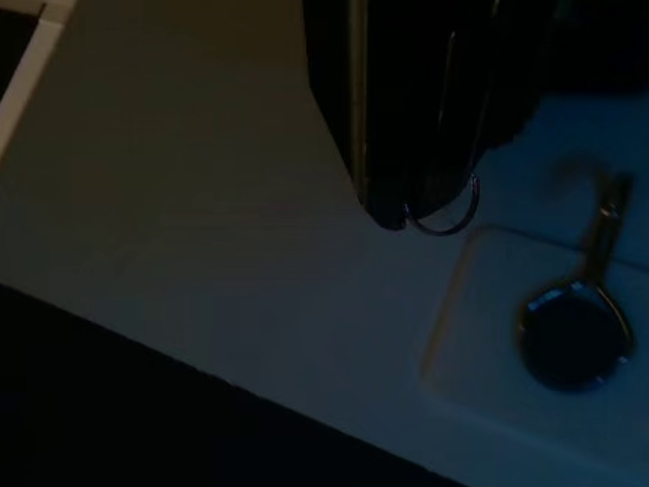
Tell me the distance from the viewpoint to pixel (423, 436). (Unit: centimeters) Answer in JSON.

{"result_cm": 11.6}

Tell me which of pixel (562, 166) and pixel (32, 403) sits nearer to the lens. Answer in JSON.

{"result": "pixel (562, 166)"}

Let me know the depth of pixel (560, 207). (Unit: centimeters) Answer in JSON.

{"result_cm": 11.9}

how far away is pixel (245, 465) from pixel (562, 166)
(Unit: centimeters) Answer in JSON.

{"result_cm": 9.5}

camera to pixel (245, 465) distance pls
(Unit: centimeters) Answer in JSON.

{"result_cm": 12.7}

